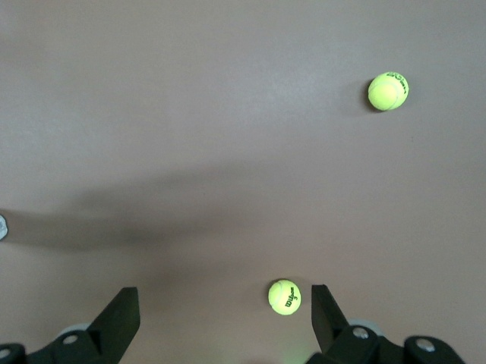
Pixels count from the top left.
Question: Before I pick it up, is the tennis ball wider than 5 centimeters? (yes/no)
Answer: Yes.

